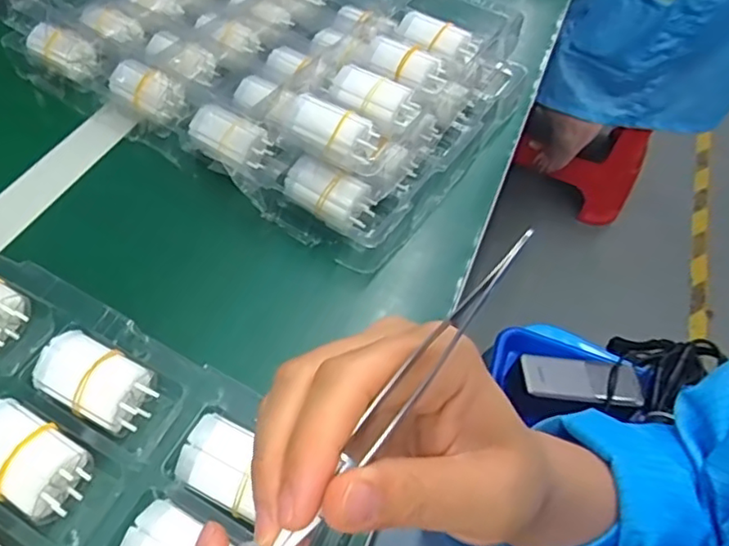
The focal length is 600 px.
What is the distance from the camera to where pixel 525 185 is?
1497 millimetres

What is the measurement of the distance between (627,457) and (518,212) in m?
1.262

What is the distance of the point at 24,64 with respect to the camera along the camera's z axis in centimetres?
48.5

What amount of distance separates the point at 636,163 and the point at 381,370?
1402 millimetres

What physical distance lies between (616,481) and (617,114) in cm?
120.3

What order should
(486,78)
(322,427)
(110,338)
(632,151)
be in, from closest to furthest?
(322,427) < (110,338) < (486,78) < (632,151)

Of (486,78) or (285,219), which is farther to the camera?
(486,78)

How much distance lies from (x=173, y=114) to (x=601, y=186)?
1.216 meters

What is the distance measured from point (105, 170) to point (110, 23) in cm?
16.4

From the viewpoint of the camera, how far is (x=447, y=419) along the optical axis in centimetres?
19.7

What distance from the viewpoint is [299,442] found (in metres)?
0.168

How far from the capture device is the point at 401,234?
1.469ft

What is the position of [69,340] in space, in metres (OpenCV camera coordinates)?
(-0.163, 0.037, 0.311)

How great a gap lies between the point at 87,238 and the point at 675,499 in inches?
14.26

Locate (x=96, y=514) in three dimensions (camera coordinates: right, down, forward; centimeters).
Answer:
(-13.6, 12.2, 29.0)

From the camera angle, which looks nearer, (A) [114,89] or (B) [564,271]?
(A) [114,89]

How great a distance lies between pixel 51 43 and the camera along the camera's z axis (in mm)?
463

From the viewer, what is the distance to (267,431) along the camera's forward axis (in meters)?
0.180

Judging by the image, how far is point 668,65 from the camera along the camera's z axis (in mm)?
1246

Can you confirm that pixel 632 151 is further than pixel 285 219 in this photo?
Yes

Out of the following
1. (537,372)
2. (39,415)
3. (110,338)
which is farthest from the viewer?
(537,372)

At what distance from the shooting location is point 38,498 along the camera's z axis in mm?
267

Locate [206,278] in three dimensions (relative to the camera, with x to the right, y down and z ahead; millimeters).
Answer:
(-111, 3, 406)
